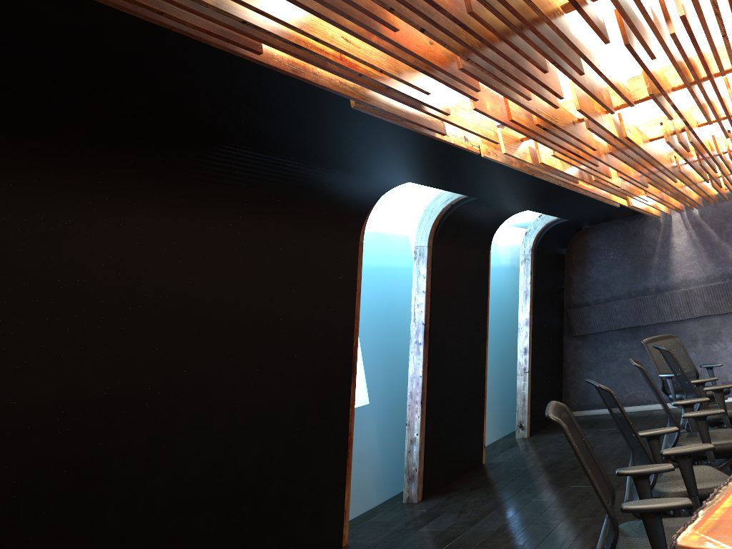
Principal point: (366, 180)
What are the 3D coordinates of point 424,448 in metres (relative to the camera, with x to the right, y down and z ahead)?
(0.64, 2.94, 6.87)

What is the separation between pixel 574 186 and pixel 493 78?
3764mm

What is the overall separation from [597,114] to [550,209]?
4.06 meters

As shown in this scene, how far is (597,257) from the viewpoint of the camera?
10.7 m

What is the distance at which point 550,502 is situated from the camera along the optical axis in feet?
19.3

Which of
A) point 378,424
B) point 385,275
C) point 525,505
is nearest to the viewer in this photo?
point 525,505

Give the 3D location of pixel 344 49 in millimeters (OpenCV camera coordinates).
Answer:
(-93, -576, 2761)

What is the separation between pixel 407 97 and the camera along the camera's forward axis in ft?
11.0

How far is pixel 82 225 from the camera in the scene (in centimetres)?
363

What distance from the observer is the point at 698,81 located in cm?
392

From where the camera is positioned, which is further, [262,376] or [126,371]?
[262,376]

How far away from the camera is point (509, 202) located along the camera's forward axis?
7395 millimetres

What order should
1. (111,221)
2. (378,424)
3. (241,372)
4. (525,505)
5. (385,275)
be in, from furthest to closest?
(385,275)
(378,424)
(525,505)
(241,372)
(111,221)

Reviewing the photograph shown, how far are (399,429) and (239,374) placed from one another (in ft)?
12.1

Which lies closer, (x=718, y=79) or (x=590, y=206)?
(x=718, y=79)

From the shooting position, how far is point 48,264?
3456 millimetres

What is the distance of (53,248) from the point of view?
348 cm

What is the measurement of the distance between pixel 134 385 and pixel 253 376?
1041 mm

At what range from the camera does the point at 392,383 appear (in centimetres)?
779

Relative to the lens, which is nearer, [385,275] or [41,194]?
[41,194]

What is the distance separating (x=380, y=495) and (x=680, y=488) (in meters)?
4.10

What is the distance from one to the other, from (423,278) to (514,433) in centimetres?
449

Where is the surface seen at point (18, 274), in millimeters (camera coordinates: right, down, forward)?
(-1841, 501, 3326)
